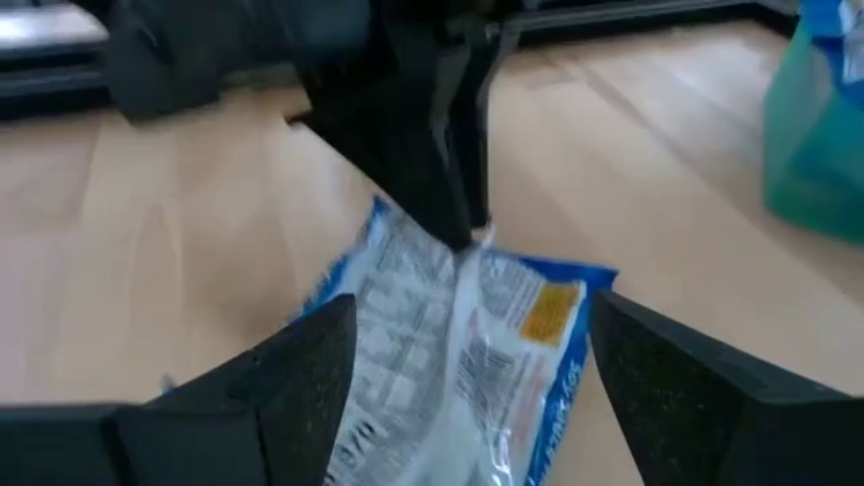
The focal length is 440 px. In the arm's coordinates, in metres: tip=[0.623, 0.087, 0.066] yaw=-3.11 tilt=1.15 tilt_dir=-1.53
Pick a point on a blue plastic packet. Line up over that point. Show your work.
Blue plastic packet: at (473, 316)
Going straight down, the gripper lands at: (465, 418)
Offset right in the picture ≈ 0.005 m
Offset up in the picture ≈ 0.041 m
Picture right, in the arm's axes = (cos(yaw), sin(yaw)) = (cos(-3.11), sin(-3.11)) = (-1.000, -0.032)
Picture up, in the arm's axes = (-sin(yaw), cos(yaw)) = (0.032, -1.000)
Move = offset right * picture right + offset up * picture up = 0.005 * (-1.000, -0.032) + 0.041 * (0.032, -1.000) = (-0.004, -0.041) m
Target = tip + move = (0.623, 0.087) + (-0.004, -0.041) = (0.619, 0.046) m
Distance to move = sqrt((-0.004)^2 + (-0.041)^2) = 0.041 m
Lined up already (within 0.02 m)? 0.041 >= 0.02, so no
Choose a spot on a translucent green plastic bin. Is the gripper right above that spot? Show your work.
Translucent green plastic bin: at (814, 122)
Going straight down, the gripper lands at: (465, 418)
Offset right in the picture ≈ 0.172 m
Offset up in the picture ≈ 0.127 m
Picture right, in the arm's axes = (cos(yaw), sin(yaw)) = (cos(-3.11), sin(-3.11)) = (-1.000, -0.032)
Picture up, in the arm's axes = (-sin(yaw), cos(yaw)) = (0.032, -1.000)
Move = offset right * picture right + offset up * picture up = 0.172 * (-1.000, -0.032) + 0.127 * (0.032, -1.000) = (-0.168, -0.133) m
Target = tip + move = (0.623, 0.087) + (-0.168, -0.133) = (0.455, -0.046) m
Distance to move = sqrt((-0.168)^2 + (-0.133)^2) = 0.214 m
Lined up (within 0.02 m)? 0.214 >= 0.02, so no
